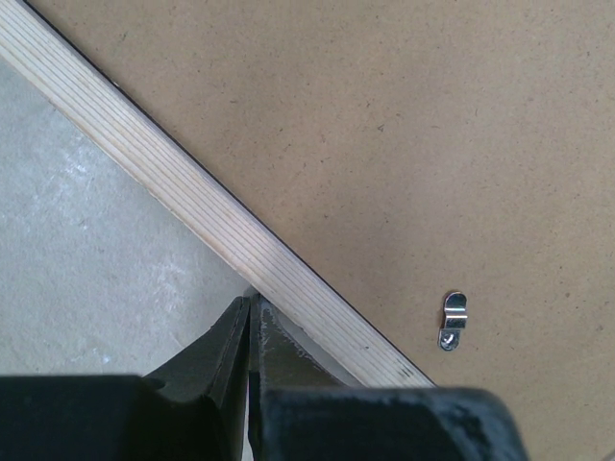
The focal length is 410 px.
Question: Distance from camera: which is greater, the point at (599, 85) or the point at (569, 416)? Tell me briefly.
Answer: It's the point at (569, 416).

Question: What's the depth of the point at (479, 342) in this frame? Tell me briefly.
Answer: About 15.5 centimeters from the camera.

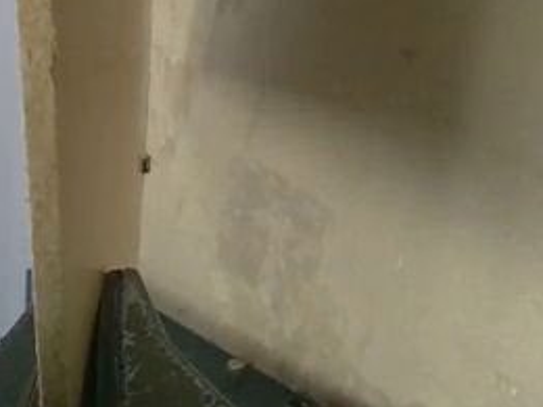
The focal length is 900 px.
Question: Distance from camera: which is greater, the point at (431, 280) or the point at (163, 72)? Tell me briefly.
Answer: It's the point at (163, 72).

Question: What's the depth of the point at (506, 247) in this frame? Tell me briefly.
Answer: About 40.6 centimeters from the camera.

